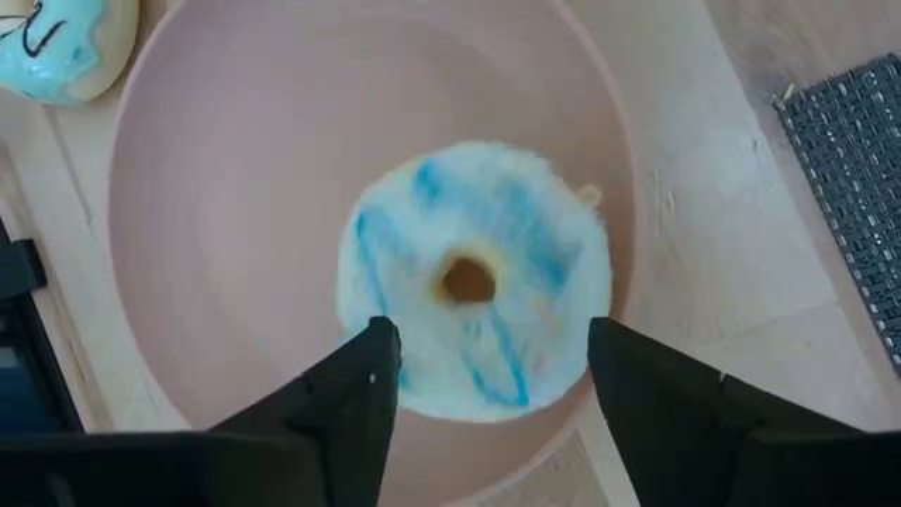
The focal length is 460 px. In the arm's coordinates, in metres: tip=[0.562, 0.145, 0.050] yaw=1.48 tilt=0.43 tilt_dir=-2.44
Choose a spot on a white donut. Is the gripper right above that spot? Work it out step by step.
White donut: at (477, 283)
Where the gripper would land: (498, 338)
Offset right in the picture: about -0.005 m
Offset up in the picture: about 0.014 m
Picture right, in the arm's axes = (cos(yaw), sin(yaw)) = (cos(1.48), sin(1.48)) = (0.091, 0.996)
Picture up, in the arm's axes = (-sin(yaw), cos(yaw)) = (-0.996, 0.091)
Move = offset right * picture right + offset up * picture up = -0.005 * (0.091, 0.996) + 0.014 * (-0.996, 0.091) = (-0.014, -0.004) m
New position = tip + move = (0.562, 0.145) + (-0.014, -0.004) = (0.548, 0.141) m
Length of the move = sqrt((-0.014)^2 + (-0.004)^2) = 0.015 m
Lined up (within 0.02 m)? 0.015 < 0.02, so yes
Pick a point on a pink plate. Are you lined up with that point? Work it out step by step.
Pink plate: at (213, 254)
Where the gripper would land: (498, 338)
Offset right in the picture: about -0.115 m
Offset up in the picture: about 0.018 m
Picture right, in the arm's axes = (cos(yaw), sin(yaw)) = (cos(1.48), sin(1.48)) = (0.091, 0.996)
Picture up, in the arm's axes = (-sin(yaw), cos(yaw)) = (-0.996, 0.091)
Move = offset right * picture right + offset up * picture up = -0.115 * (0.091, 0.996) + 0.018 * (-0.996, 0.091) = (-0.028, -0.113) m
New position = tip + move = (0.562, 0.145) + (-0.028, -0.113) = (0.534, 0.032) m
Length of the move = sqrt((-0.028)^2 + (-0.113)^2) = 0.116 m
Lined up (within 0.02 m)? 0.116 >= 0.02, so no
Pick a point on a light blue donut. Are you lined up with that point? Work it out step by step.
Light blue donut: at (57, 49)
Where the gripper would land: (498, 338)
Offset right in the picture: about -0.163 m
Offset up in the picture: about 0.090 m
Picture right, in the arm's axes = (cos(yaw), sin(yaw)) = (cos(1.48), sin(1.48)) = (0.091, 0.996)
Picture up, in the arm's axes = (-sin(yaw), cos(yaw)) = (-0.996, 0.091)
Move = offset right * picture right + offset up * picture up = -0.163 * (0.091, 0.996) + 0.090 * (-0.996, 0.091) = (-0.104, -0.154) m
New position = tip + move = (0.562, 0.145) + (-0.104, -0.154) = (0.458, -0.009) m
Length of the move = sqrt((-0.104)^2 + (-0.154)^2) = 0.186 m
Lined up (within 0.02 m)? 0.186 >= 0.02, so no
